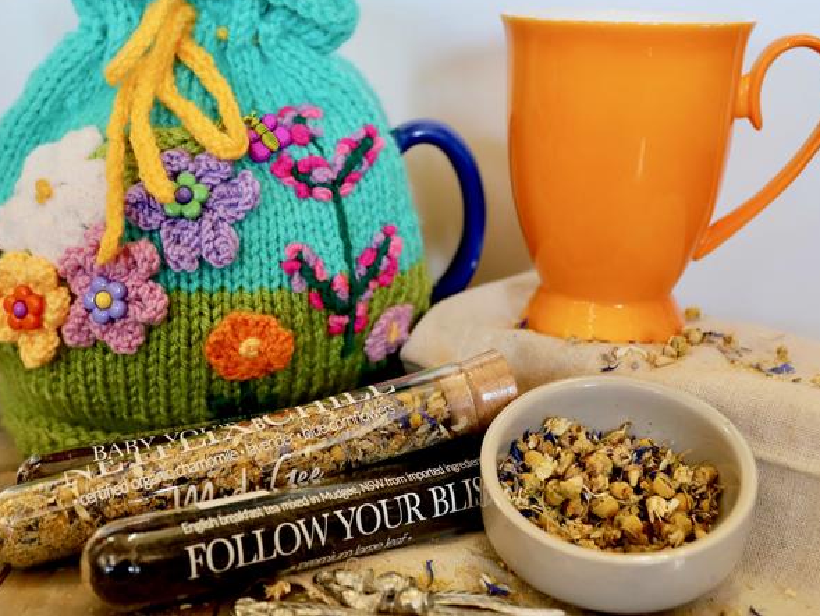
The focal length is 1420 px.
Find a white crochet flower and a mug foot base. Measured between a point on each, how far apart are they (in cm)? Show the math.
White crochet flower: at (54, 198), depth: about 47.2 cm
Mug foot base: at (602, 318), depth: about 51.5 cm
Gap across the image: about 19.3 cm
Depth gap = 51.5 - 47.2 = 4.3 cm
Distance = sqrt(gap across the image^2 + depth gap^2) = sqrt(19.3^2 + 4.3^2) = 19.8 cm
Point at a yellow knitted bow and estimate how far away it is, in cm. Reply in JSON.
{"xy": [159, 82], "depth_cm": 47.5}
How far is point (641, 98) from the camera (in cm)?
47.4
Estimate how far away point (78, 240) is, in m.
0.470
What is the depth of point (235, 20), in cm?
48.6
